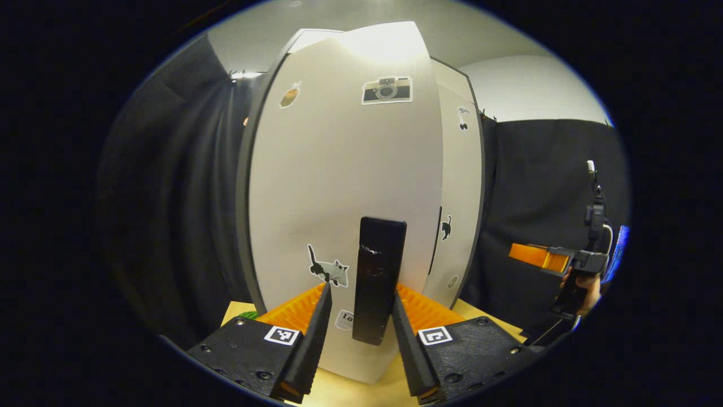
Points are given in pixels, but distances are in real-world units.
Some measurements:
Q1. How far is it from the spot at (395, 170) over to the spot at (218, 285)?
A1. 90.2 cm

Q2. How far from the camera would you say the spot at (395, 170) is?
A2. About 13.7 cm.

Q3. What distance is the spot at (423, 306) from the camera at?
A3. Roughly 10.2 cm from the viewpoint.

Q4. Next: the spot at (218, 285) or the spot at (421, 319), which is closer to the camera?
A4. The spot at (421, 319) is in front.

